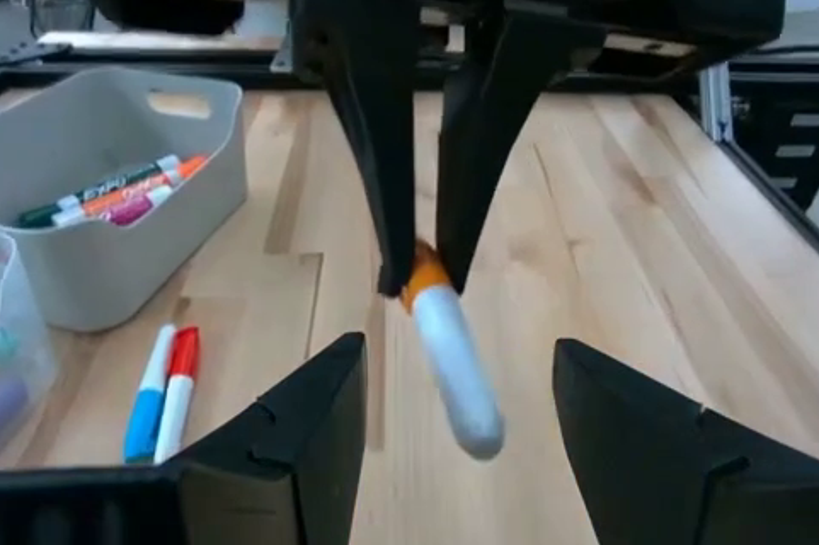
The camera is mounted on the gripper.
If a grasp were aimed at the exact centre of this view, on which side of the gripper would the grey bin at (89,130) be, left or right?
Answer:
left
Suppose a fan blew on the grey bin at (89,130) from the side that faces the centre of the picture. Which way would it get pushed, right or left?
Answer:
left
